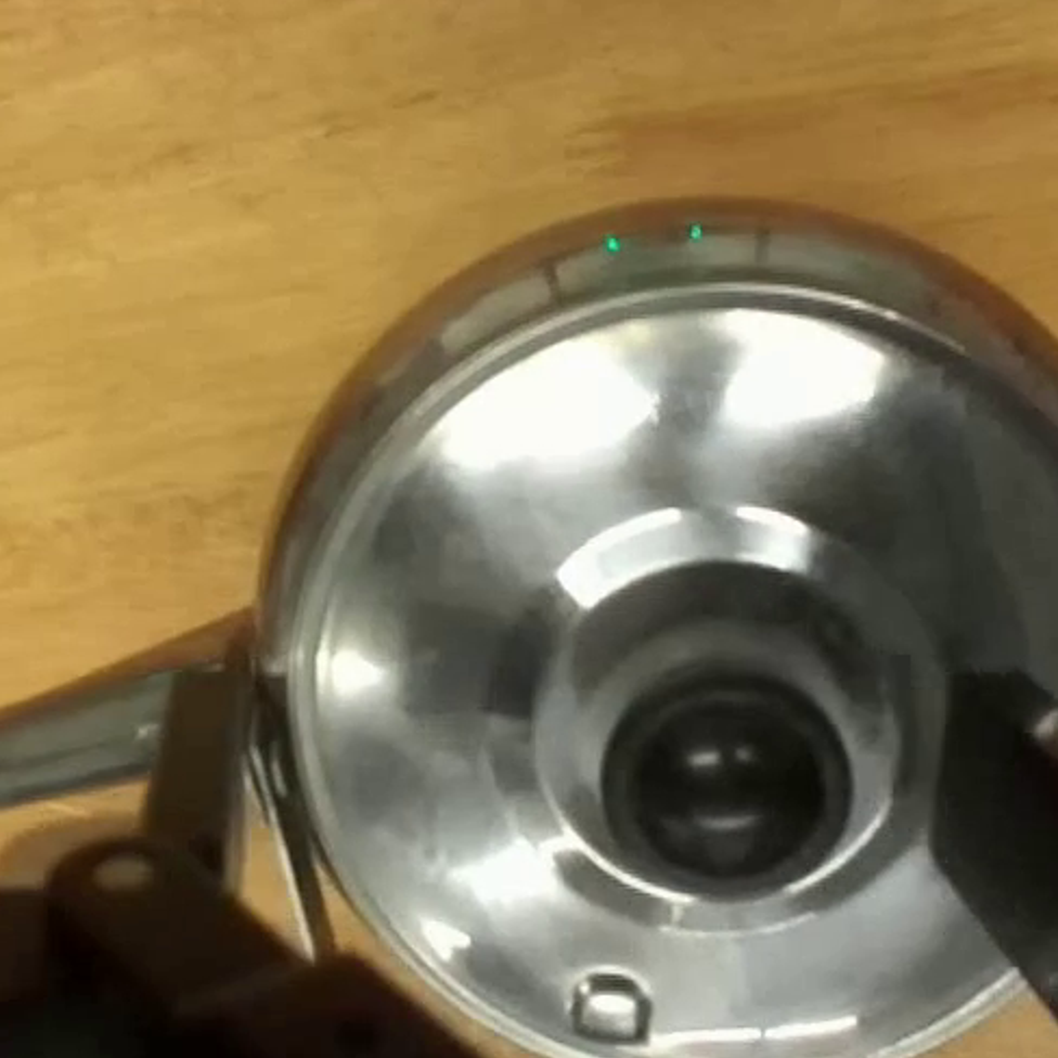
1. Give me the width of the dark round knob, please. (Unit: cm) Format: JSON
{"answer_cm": 2.3}
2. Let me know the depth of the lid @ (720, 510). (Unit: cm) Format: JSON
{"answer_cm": 16.3}
